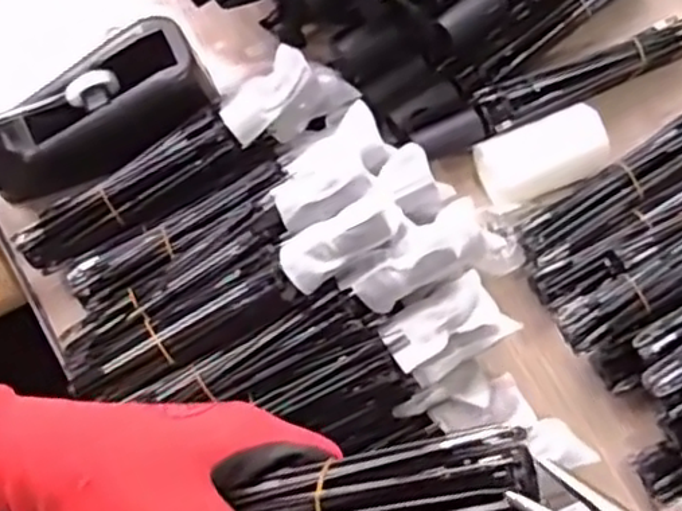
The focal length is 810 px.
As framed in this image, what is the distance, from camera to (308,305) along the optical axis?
58.8cm

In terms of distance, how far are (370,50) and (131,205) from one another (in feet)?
0.786

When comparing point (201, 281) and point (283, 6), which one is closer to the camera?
point (201, 281)

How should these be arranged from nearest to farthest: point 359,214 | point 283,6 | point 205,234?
1. point 359,214
2. point 205,234
3. point 283,6

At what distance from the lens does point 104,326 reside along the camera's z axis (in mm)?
640

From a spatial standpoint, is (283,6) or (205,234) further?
(283,6)

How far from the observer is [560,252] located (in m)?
0.677

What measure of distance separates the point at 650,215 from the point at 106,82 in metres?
0.461

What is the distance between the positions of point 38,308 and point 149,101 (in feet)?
0.690

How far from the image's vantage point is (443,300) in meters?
0.607

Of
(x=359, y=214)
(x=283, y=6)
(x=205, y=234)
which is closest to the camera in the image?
(x=359, y=214)

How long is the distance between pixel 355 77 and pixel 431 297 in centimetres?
22.1

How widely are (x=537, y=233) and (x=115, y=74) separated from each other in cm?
36.8

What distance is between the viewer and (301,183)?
0.622 meters

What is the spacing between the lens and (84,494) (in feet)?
0.981

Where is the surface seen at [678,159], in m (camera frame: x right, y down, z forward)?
(0.289, -0.082, 0.693)

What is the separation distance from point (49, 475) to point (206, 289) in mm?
311

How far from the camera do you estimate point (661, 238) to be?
2.129 ft

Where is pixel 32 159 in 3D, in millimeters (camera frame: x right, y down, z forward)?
(-251, -78, 656)

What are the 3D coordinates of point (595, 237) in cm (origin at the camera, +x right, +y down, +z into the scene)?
(21.3, -1.5, 67.9)

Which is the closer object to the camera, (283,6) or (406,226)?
(406,226)

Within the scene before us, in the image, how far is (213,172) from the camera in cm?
67.6

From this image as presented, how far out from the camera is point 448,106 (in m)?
0.701
